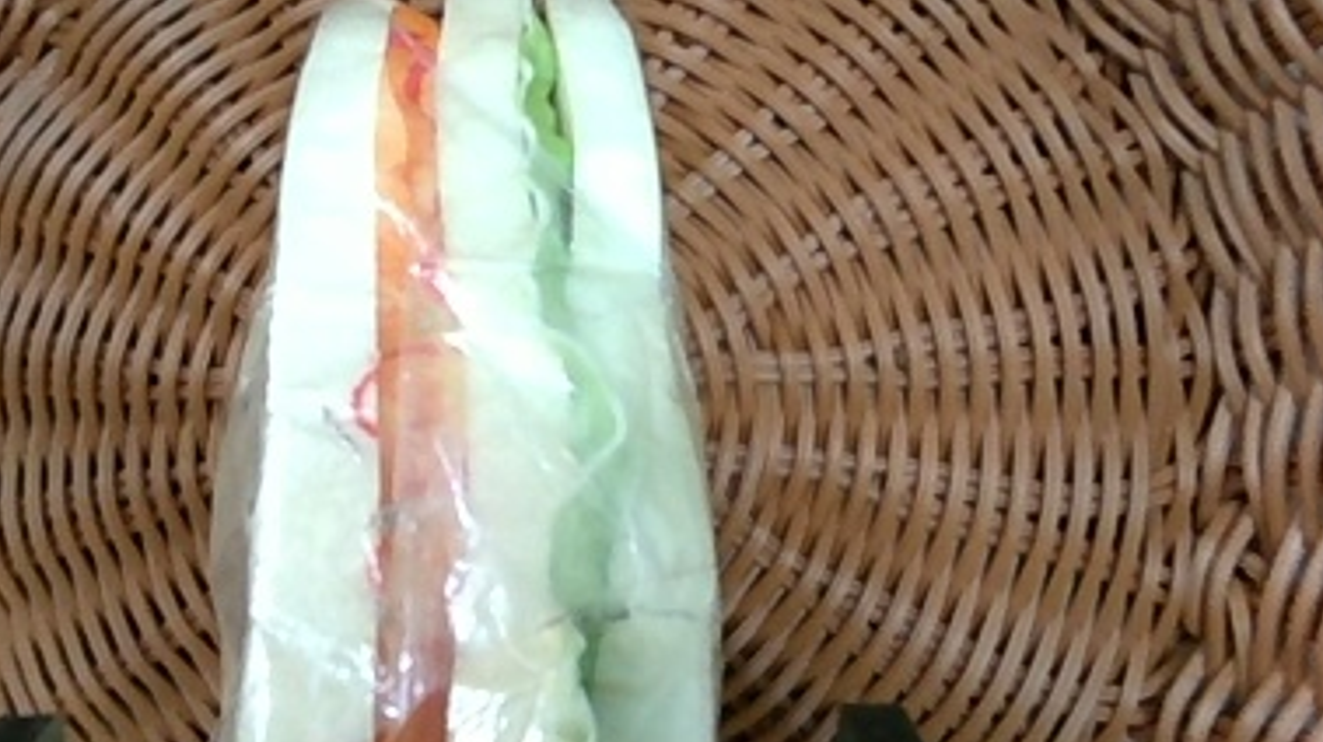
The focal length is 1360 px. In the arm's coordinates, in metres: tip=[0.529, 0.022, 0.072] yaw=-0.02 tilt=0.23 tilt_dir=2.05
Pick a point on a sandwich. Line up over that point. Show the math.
Sandwich: pixel (463, 603)
Going straight down, the gripper lands at: (441, 671)
Gap right in the picture ≈ 0.008 m
Gap up in the picture ≈ 0.015 m
Picture right, in the arm's axes = (cos(yaw), sin(yaw)) = (cos(-0.02), sin(-0.02)) = (1.000, -0.020)
Picture up, in the arm's axes = (-sin(yaw), cos(yaw)) = (0.020, 1.000)
Move = gap right × picture right + gap up × picture up = 0.008 × (1.000, -0.020) + 0.015 × (0.020, 1.000) = (0.008, 0.015) m
Goal = tip + move = (0.529, 0.022) + (0.008, 0.015) = (0.537, 0.037) m
Distance to move = √(0.008² + 0.015²) = 0.017 m
Lined up before the move (within 0.02 m)? 0.017 < 0.02, so yes
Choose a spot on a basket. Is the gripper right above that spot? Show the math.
Basket: pixel (1093, 78)
Going straight down, the gripper lands at: (441, 671)
Gap right in the picture ≈ 0.095 m
Gap up in the picture ≈ 0.079 m
Picture right, in the arm's axes = (cos(yaw), sin(yaw)) = (cos(-0.02), sin(-0.02)) = (1.000, -0.020)
Picture up, in the arm's axes = (-sin(yaw), cos(yaw)) = (0.020, 1.000)
Move = gap right × picture right + gap up × picture up = 0.095 × (1.000, -0.020) + 0.079 × (0.020, 1.000) = (0.097, 0.077) m
Goal = tip + move = (0.529, 0.022) + (0.097, 0.077) = (0.626, 0.099) m
Distance to move = √(0.097² + 0.077²) = 0.124 m
Lined up (within 0.02 m)? 0.124 ≥ 0.02, so no
